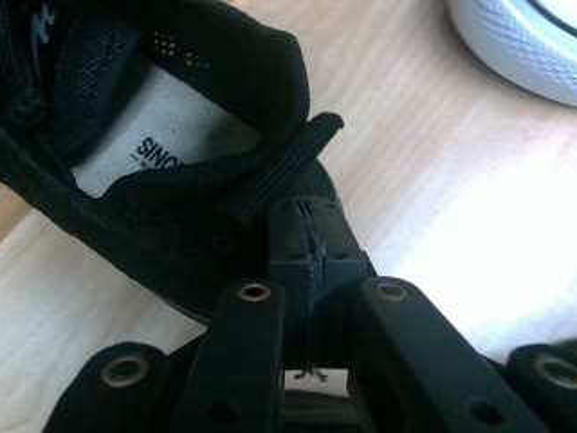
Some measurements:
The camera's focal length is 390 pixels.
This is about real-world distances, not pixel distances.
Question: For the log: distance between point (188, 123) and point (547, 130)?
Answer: about 176 mm

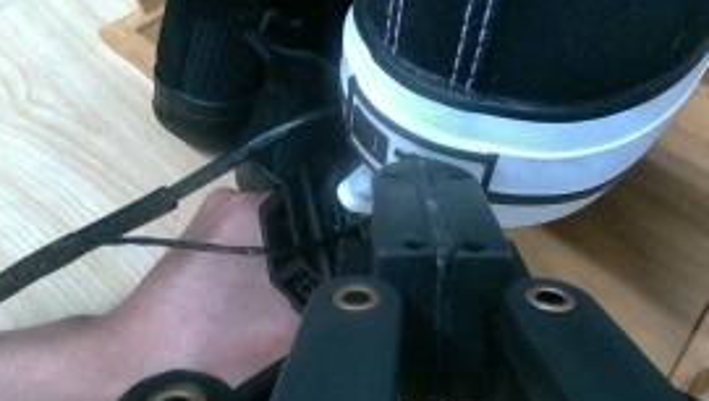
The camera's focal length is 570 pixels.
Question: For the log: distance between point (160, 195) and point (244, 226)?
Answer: about 41 mm

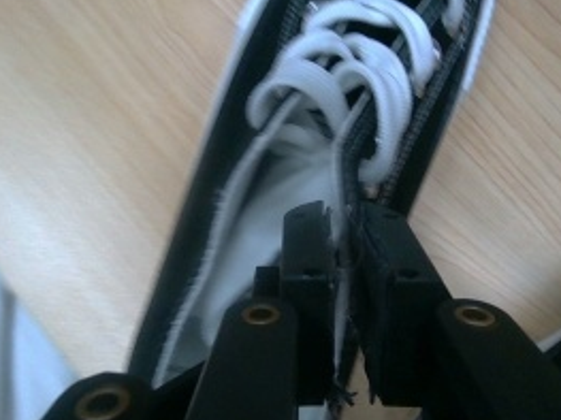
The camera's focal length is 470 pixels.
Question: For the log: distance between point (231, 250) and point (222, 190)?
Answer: about 19 mm

